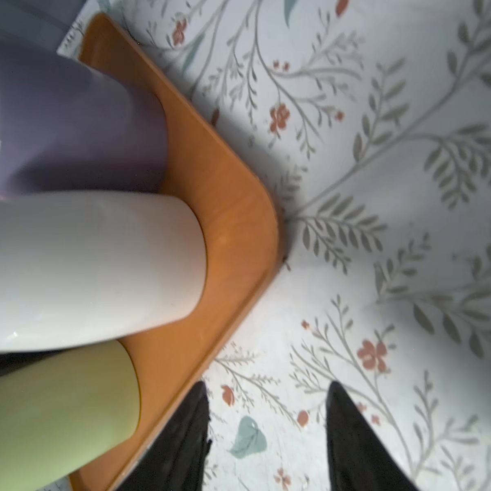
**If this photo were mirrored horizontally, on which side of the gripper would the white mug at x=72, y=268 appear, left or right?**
right

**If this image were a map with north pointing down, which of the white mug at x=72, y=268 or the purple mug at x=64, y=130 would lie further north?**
the white mug

